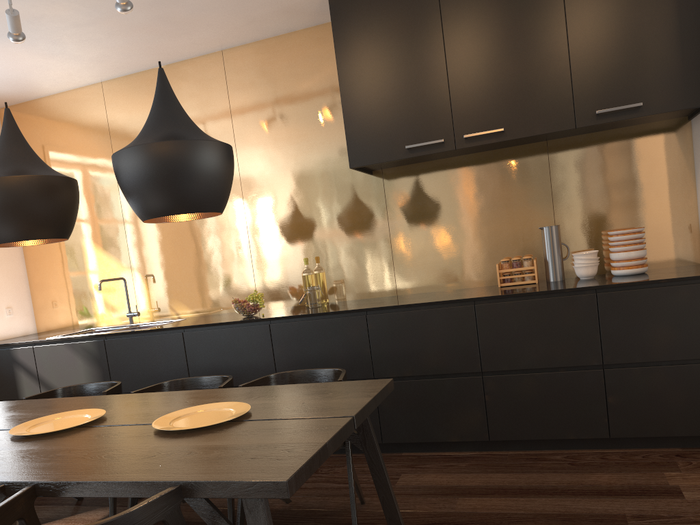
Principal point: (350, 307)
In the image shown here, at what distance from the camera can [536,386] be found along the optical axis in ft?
10.8

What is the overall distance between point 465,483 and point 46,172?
2.34 meters

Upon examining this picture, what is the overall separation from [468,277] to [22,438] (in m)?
2.76

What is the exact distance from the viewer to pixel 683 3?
3059 millimetres

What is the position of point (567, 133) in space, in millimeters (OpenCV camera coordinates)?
(1296, -1038, 3598)

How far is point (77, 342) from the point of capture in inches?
167

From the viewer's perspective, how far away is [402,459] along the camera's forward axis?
3.49 metres

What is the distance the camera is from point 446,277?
4073mm

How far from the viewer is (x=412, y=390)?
3508 mm

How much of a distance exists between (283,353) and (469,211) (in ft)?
5.01

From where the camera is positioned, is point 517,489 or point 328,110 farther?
point 328,110

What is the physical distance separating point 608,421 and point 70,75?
14.3ft

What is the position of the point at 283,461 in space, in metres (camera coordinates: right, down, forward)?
(-0.18, 0.41, 1.64)

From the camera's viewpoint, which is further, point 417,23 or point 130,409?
point 417,23

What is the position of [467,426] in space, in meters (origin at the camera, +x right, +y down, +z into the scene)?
(0.67, 0.67, 3.43)

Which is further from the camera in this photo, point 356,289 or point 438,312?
point 356,289

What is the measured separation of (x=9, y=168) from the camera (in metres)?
2.20

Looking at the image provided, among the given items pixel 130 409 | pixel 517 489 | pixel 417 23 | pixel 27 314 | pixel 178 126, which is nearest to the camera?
pixel 178 126

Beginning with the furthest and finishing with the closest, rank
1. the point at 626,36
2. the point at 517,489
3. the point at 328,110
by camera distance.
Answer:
the point at 328,110
the point at 626,36
the point at 517,489

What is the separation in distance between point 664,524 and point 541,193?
7.01 ft

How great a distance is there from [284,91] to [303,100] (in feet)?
0.53

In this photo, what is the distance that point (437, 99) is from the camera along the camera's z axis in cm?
349

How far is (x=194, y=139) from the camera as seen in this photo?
196 cm
